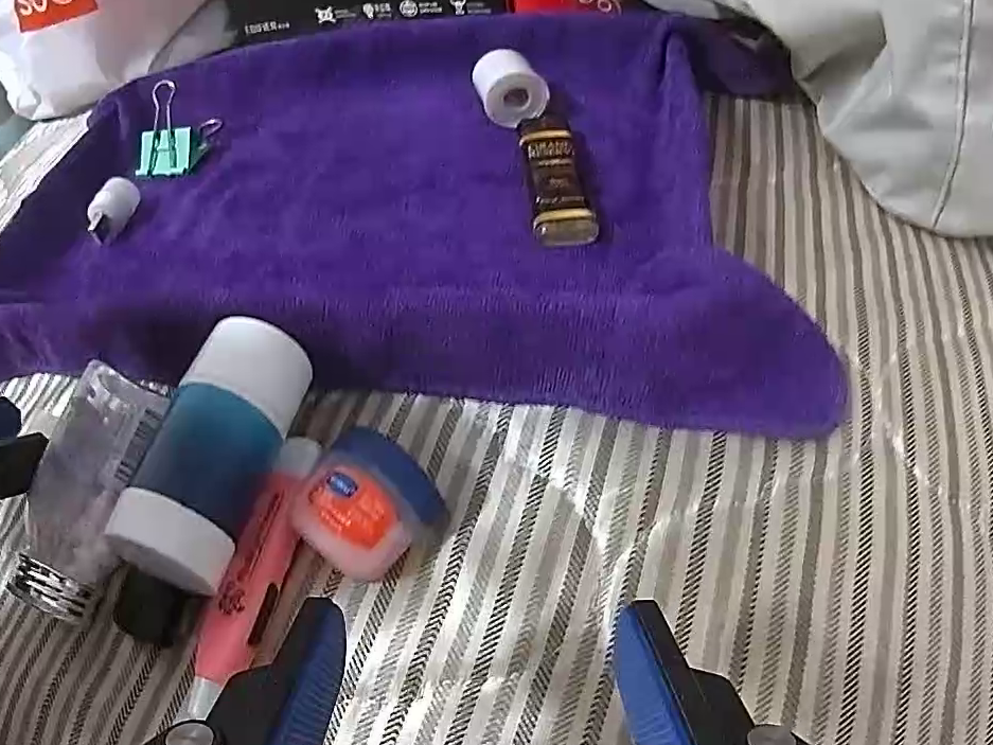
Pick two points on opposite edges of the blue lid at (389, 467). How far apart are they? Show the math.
Real size: about 3.7 cm
Endpoints: (343, 431), (447, 512)
Size in the image = sqrt((447 - 343)^2 + (512 - 431)^2) = 132 px
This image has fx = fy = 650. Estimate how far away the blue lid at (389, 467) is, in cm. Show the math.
Distance = focal length * real size / size in the image = 650 * 3.7 / 132 = 18.2 cm
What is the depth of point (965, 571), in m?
0.148
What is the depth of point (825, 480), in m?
0.170
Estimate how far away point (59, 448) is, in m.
0.174
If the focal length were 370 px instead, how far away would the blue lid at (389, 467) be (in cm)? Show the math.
Distance = focal length * real size / size in the image = 370 * 3.7 / 132 = 10.4 cm
